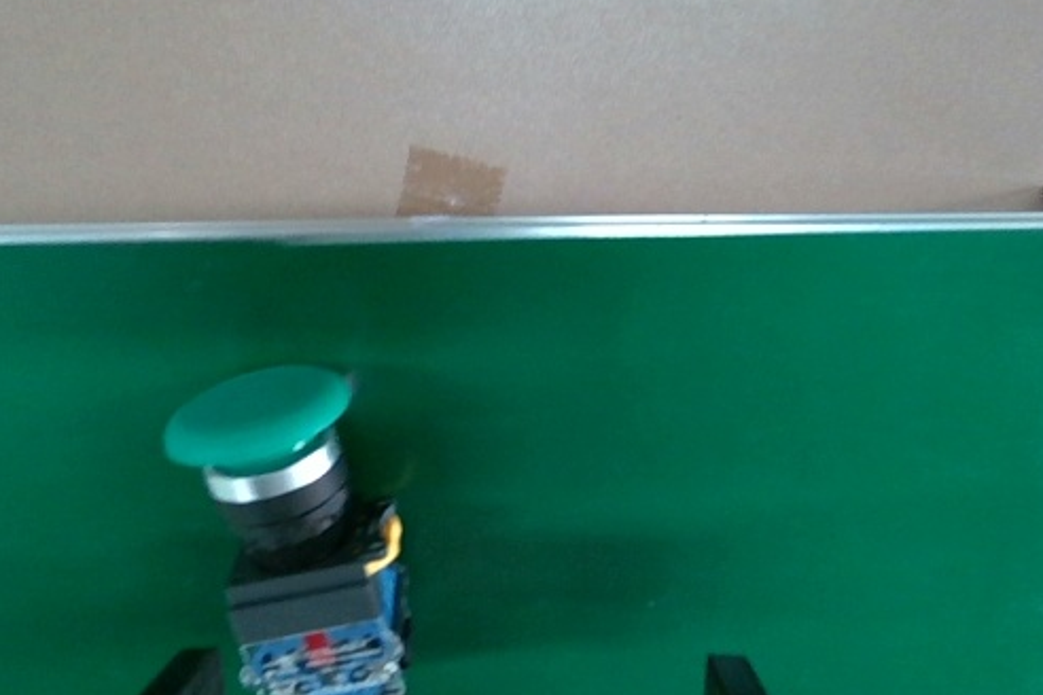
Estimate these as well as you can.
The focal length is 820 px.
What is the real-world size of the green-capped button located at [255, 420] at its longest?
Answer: 40 millimetres
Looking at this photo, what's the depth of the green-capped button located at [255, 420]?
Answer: 171 millimetres
